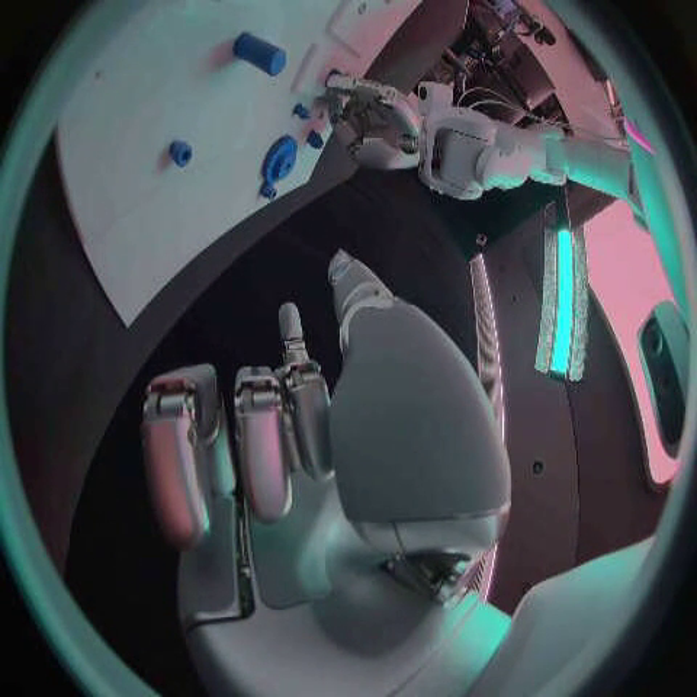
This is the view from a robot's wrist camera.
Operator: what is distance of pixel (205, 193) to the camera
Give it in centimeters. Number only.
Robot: 15.0
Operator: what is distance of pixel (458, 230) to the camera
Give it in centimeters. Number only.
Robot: 215.8
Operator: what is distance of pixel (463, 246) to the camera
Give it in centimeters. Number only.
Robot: 220.0
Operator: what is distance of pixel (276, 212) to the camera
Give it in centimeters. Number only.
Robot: 36.7
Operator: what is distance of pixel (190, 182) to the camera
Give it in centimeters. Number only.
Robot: 12.3
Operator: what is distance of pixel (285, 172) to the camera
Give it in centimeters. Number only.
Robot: 23.2
